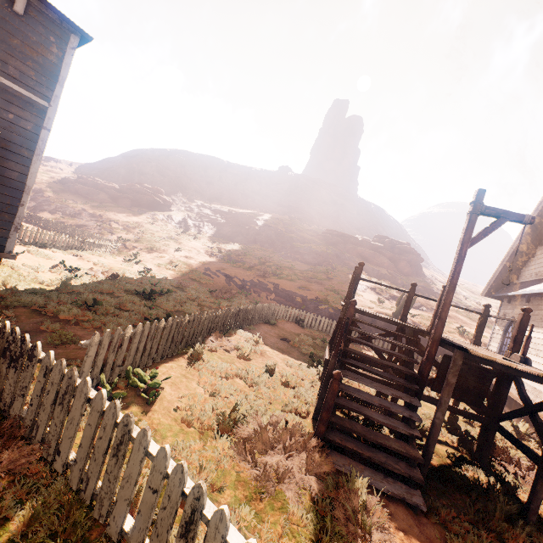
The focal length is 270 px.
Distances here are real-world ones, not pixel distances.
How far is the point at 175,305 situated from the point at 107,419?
9.13m

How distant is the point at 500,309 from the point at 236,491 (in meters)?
16.5

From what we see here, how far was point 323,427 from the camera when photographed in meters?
4.30

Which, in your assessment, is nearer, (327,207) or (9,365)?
(9,365)

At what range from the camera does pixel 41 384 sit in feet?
10.4

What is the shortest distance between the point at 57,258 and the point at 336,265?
31.2 meters

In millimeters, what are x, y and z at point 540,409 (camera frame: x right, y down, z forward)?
(4764, 2446, 4816)

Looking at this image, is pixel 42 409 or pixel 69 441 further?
pixel 42 409

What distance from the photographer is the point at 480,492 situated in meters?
4.84

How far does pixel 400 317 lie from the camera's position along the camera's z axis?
784cm

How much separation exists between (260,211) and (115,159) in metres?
32.7

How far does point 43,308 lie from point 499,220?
10306mm

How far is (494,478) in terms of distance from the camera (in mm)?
5527

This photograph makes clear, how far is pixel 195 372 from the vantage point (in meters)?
6.11

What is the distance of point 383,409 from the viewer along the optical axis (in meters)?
7.43

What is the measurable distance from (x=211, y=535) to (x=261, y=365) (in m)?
6.06

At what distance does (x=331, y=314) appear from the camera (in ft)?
63.5

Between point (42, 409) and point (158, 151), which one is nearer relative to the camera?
point (42, 409)

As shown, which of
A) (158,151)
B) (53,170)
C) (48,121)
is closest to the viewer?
(48,121)

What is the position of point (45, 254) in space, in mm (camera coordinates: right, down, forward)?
(-11803, -908, 14172)

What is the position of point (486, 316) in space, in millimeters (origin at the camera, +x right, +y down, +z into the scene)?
(5753, 1191, 7262)

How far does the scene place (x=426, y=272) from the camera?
51.8m

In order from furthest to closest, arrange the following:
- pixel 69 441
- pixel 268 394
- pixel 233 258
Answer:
pixel 233 258 → pixel 268 394 → pixel 69 441
